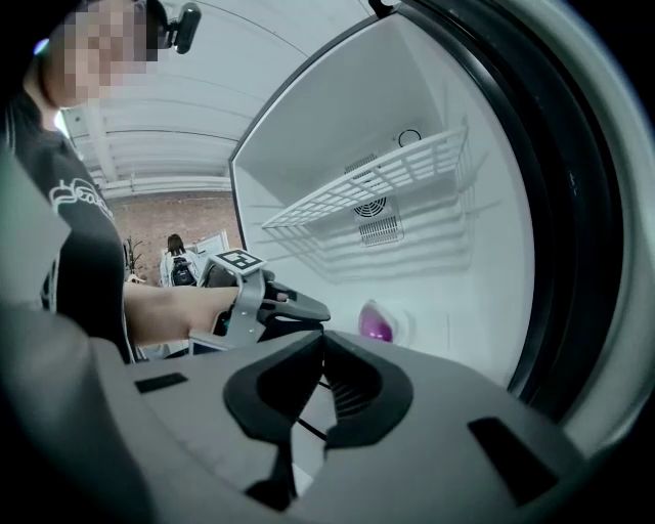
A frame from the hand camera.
how far apart point column 188, row 239 and point column 411, row 192
Give it in m.

2.940 metres

From the camera, how far is point column 411, row 192? Give it in m.

0.274 metres

Tell me the distance between the camera and point column 188, row 239. Give it in m.

2.000 metres

Let me know how far beyond point column 460, row 168 point column 355, row 203 sits along the viewing direction. Give it in m.

0.153 metres

Where along the depth axis is point column 276, row 229, counting from the camera? Give it in m.

0.347 metres

camera to point column 244, row 314 distance pls
Give it in m.

0.150 metres

I'm wondering how far point column 306, row 203 is from point column 276, row 229. Give it in m.

0.143 metres

